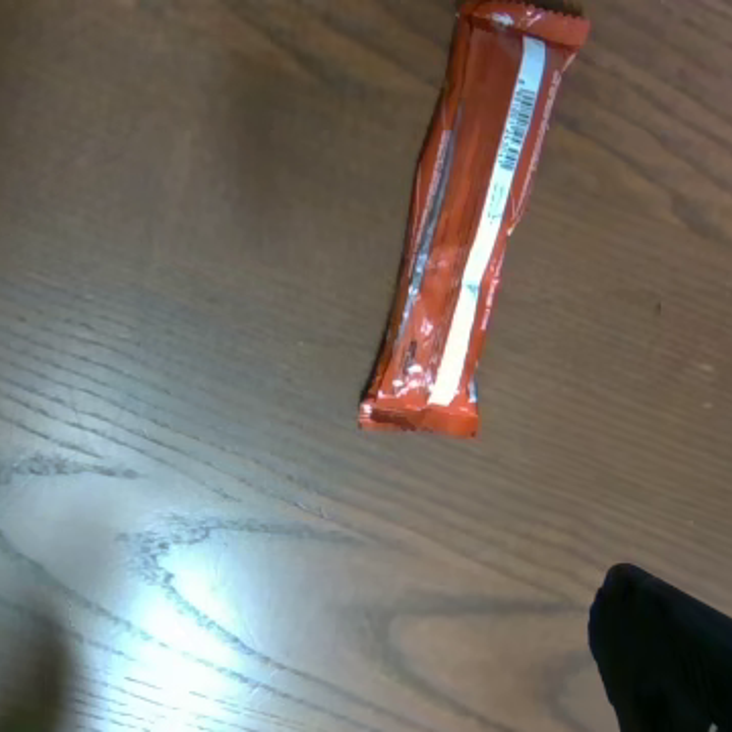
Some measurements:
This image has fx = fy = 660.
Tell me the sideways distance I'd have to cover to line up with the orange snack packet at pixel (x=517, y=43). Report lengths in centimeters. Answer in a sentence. The lateral move that lines the hand up with the orange snack packet at pixel (x=517, y=43) is 9.4 centimetres to the right.
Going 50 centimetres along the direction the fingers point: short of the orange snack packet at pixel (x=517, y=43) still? no
